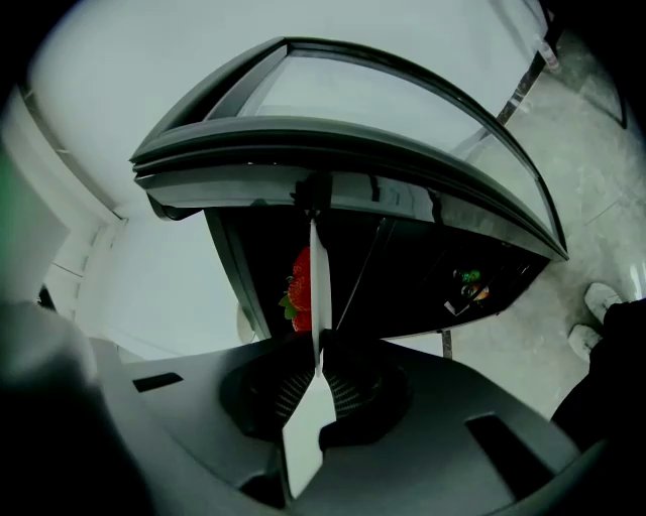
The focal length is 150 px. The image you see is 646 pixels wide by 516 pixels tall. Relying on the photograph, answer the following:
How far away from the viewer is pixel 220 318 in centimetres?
67.7

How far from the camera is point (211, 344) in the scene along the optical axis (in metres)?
0.620

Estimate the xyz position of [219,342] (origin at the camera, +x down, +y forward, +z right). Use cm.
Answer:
(43.3, 63.2, -54.0)

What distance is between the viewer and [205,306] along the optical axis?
68.7 cm

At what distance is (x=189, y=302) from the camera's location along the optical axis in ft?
2.224

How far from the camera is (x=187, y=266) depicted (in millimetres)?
750

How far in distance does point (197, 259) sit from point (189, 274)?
104 mm

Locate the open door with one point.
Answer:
(343, 166)

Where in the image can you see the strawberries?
(300, 293)

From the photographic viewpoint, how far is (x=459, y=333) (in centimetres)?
72.1

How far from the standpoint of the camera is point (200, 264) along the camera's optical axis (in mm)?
766

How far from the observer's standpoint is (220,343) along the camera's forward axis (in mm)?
631

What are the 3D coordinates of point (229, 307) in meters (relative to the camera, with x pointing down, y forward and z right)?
(0.264, 0.706, -0.501)
